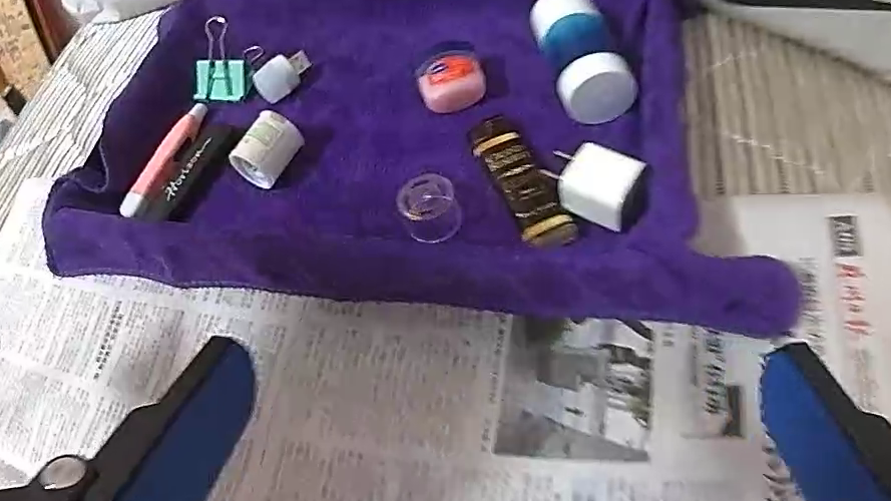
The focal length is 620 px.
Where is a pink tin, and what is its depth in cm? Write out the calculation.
Position in the image: (450, 80)
Endpoints: (418, 88), (481, 67)
Size in pixels = √((481 - 418)² + (88 - 67)²) = 66 px
Actual size ≈ 3.6 cm
Distance = focal length · actual size / size in pixels = 620 · 3.6 / 66 = 33.8 cm
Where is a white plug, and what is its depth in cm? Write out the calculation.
Position in the image: (602, 186)
Endpoints: (563, 169), (634, 200)
Size in pixels = √((634 - 563)² + (200 - 169)²) = 77 px
Actual size ≈ 3.3 cm
Distance = focal length · actual size / size in pixels = 620 · 3.3 / 77 = 26.6 cm
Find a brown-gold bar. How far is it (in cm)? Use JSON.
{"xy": [526, 194], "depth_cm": 28.0}
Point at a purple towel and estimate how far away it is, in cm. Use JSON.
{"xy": [348, 260], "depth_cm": 24.7}
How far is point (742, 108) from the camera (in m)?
0.315
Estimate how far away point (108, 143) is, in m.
0.320
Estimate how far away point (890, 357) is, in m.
0.214
